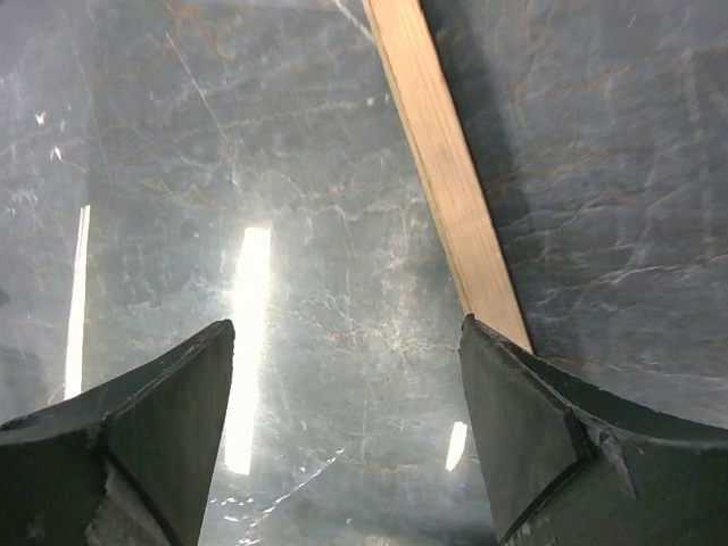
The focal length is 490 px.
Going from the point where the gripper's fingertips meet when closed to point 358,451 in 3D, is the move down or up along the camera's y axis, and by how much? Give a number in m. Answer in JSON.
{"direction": "down", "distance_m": 0.064}

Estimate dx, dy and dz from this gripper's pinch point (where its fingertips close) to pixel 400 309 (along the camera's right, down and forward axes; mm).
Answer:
(20, -2, 51)

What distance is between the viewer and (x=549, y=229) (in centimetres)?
16.8

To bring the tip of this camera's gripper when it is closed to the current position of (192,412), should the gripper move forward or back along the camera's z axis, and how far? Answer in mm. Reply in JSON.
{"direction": "back", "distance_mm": 42}

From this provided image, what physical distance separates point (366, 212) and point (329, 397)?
8.8 cm

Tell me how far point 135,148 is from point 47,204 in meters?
0.097

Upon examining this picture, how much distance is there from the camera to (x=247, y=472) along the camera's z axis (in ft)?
0.862

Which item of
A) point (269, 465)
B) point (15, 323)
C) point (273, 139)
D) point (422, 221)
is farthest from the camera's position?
point (15, 323)

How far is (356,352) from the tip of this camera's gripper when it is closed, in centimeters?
6.7

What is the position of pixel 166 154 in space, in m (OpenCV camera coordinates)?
(-0.101, -0.061, 0.248)

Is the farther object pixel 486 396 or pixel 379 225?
pixel 379 225

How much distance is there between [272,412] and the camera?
246 millimetres

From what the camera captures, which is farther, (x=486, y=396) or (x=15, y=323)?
(x=15, y=323)

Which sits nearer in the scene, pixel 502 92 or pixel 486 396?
pixel 486 396

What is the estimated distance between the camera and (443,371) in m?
0.197

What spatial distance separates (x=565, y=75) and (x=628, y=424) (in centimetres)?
12.3

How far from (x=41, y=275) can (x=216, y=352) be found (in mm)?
271

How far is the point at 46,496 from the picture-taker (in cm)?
5.7

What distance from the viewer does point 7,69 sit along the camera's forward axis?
0.302 m

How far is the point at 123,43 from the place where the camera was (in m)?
0.248

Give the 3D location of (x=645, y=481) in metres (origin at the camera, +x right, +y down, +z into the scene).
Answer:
(0.032, 0.024, 0.056)

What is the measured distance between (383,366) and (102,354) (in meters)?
0.201

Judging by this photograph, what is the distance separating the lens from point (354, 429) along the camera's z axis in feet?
0.732

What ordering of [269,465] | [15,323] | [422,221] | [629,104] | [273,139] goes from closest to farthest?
[629,104], [422,221], [273,139], [269,465], [15,323]

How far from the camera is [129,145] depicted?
261 mm

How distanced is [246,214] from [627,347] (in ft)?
0.543

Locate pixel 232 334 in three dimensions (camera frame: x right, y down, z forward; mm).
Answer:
(-39, 18, 145)
